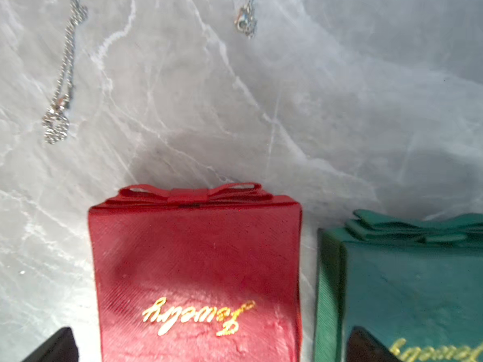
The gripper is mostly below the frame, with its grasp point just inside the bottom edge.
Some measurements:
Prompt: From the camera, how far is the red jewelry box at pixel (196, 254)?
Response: 10.8 cm

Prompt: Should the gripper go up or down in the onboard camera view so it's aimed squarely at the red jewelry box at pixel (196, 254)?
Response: Up

